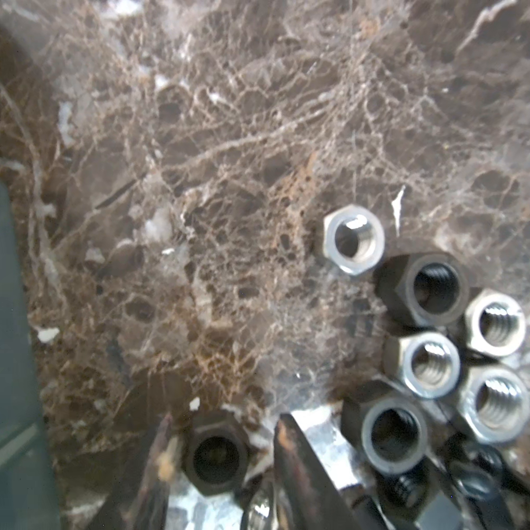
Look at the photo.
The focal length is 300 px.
**Question:** Please tell me the depth of the silver nut at (421, 356) as seen from the camera. [centimetres]
**Answer:** 11.0 cm

**Question:** Required end-effector translation to the black nut at (421, 282)? [centimetres]
**Answer:** right 7.2 cm, up 3.4 cm, forward 3.0 cm

**Question:** Estimate the left/right move needed to align the gripper with the silver nut at (421, 356). [centimetres]
**Answer:** right 7.4 cm

